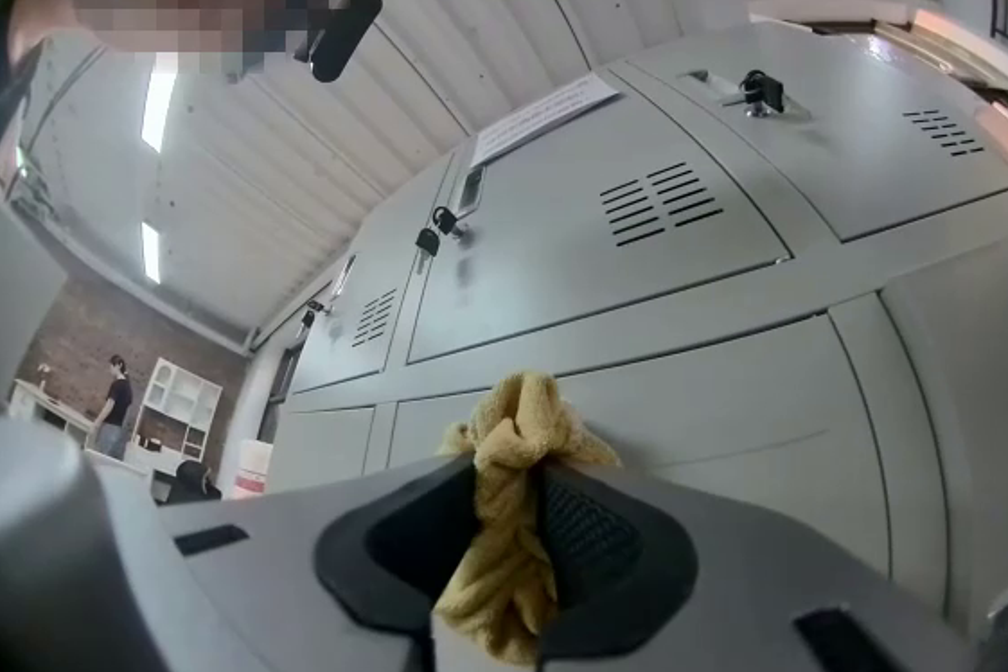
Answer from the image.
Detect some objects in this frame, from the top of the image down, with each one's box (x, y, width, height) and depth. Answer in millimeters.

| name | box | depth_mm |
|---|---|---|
| gray metal locker | [410, 92, 379, 271] | 171 |
| gray metal locker | [291, 155, 160, 238] | 299 |
| black padlock | [415, 228, 25, 47] | 225 |
| gray metal locker | [268, 408, 106, 84] | 248 |

